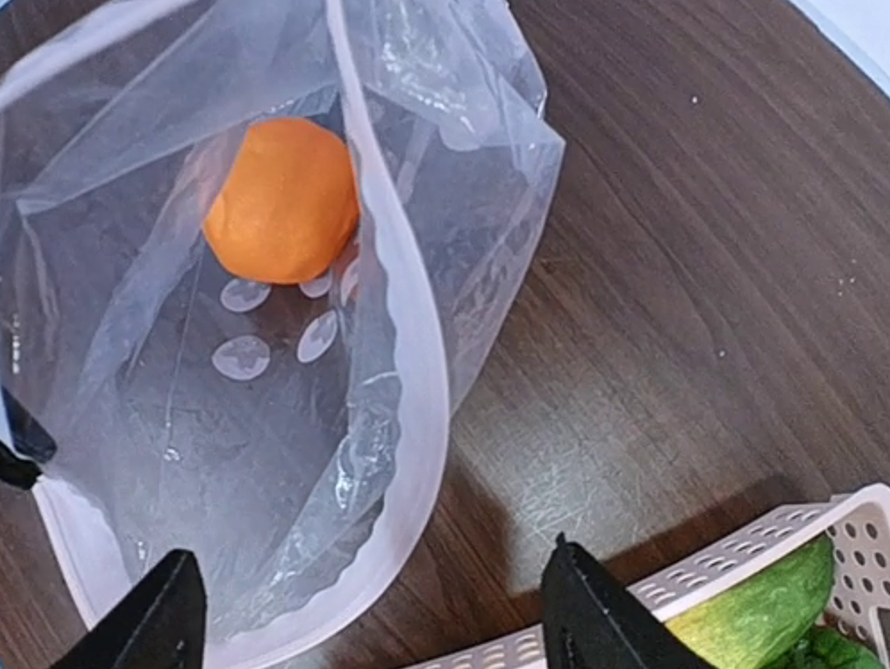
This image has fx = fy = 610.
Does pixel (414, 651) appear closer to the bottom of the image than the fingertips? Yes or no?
Yes.
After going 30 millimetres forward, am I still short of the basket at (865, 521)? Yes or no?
Yes.
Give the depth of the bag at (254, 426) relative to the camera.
305 millimetres.
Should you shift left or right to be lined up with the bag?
Left.
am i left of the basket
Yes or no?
Yes.
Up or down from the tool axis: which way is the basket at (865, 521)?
Down.
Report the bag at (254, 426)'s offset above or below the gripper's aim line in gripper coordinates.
116 millimetres down.
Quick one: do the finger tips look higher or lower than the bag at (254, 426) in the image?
Lower.
